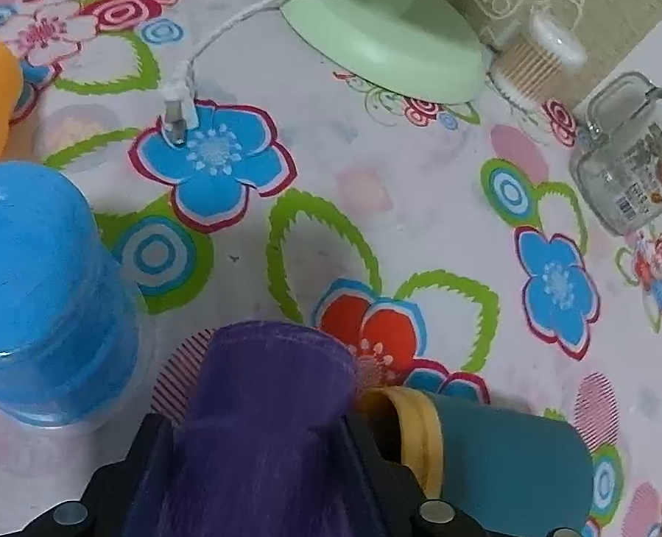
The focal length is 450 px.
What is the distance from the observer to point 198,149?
8.36 inches

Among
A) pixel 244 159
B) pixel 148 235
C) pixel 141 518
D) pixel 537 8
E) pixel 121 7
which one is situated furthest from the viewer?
pixel 537 8

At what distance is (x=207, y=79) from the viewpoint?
9.31 inches

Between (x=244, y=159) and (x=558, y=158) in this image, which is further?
(x=558, y=158)

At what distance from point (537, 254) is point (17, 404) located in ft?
0.936

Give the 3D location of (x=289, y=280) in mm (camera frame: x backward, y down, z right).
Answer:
(-199, 5, -18)

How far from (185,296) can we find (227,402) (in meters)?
0.077

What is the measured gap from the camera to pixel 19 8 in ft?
0.715

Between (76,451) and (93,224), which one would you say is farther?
(76,451)

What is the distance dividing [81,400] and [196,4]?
0.886 feet

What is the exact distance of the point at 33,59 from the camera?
204 millimetres

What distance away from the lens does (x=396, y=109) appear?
0.918 ft

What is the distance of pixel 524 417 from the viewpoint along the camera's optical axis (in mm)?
163

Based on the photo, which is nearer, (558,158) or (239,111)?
(239,111)

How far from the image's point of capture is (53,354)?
0.090 m

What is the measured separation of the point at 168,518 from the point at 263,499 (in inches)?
0.92

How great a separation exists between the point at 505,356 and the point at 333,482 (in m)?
0.155

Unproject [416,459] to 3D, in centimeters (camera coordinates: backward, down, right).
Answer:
(-12.6, 5.6, 2.7)

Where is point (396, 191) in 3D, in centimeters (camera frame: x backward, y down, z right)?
(-24.7, -4.2, 3.7)

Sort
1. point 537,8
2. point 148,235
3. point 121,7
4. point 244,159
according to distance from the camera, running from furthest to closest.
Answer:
1. point 537,8
2. point 121,7
3. point 244,159
4. point 148,235

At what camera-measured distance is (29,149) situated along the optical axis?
0.180 metres

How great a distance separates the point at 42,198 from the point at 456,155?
0.818ft

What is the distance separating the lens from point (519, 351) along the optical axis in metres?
0.233
